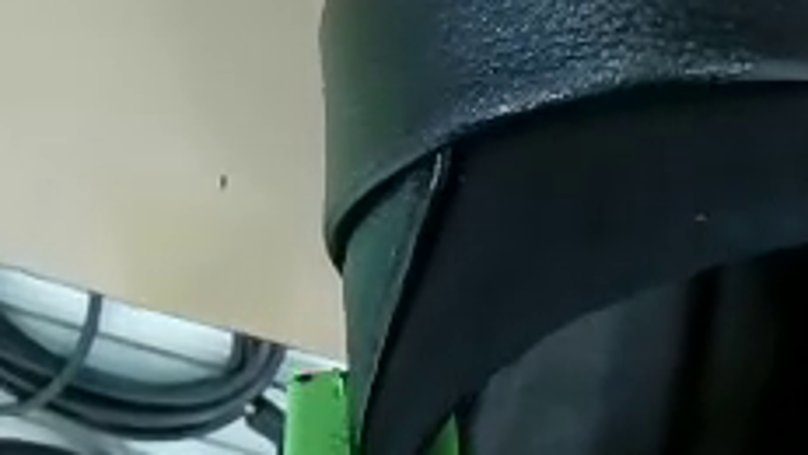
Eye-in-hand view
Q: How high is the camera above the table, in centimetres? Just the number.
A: 19.8
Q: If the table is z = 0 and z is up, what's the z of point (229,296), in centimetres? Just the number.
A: 0.0
